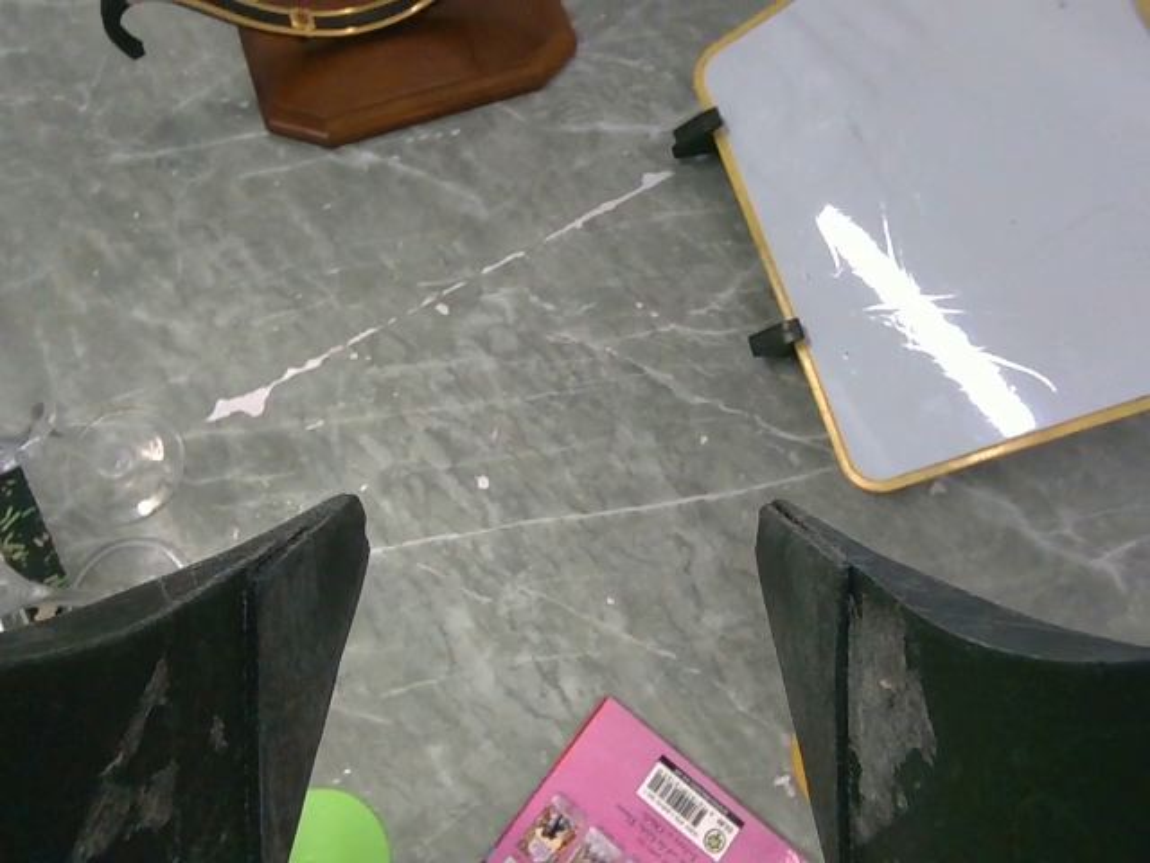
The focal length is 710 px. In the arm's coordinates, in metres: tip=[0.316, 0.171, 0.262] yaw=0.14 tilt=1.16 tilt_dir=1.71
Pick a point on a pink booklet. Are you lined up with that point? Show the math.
Pink booklet: at (620, 799)
Where the gripper would land if it went straight down: (571, 583)
Offset right in the image ≈ 0.027 m
Offset up in the image ≈ -0.109 m
Image right, in the arm's axes = (cos(yaw), sin(yaw)) = (cos(0.14), sin(0.14)) = (0.990, 0.140)
Image up, in the arm's axes = (-sin(yaw), cos(yaw)) = (-0.140, 0.990)
Move = offset right × image right + offset up × image up = 0.027 × (0.990, 0.140) + (-0.109) × (-0.140, 0.990) = (0.042, -0.104) m
New position = tip + move = (0.316, 0.171) + (0.042, -0.104) = (0.358, 0.067) m
Distance to move = √(0.042² + (-0.104)²) = 0.112 m
Lined up (within 0.02 m)? 0.112 ≥ 0.02, so no
